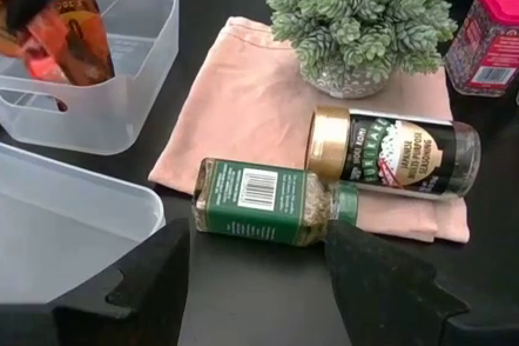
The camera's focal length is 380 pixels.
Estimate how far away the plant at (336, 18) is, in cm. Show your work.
True size ≈ 13.3 cm
Edges: (273, 18), (449, 18)
Size in the image = 449 − 273 = 176 px
Depth = focal length × true size / size in the image = 380 × 13.3 / 176 = 28.7 cm
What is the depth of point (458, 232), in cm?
27.2
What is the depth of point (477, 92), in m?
0.37
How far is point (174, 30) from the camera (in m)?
0.39
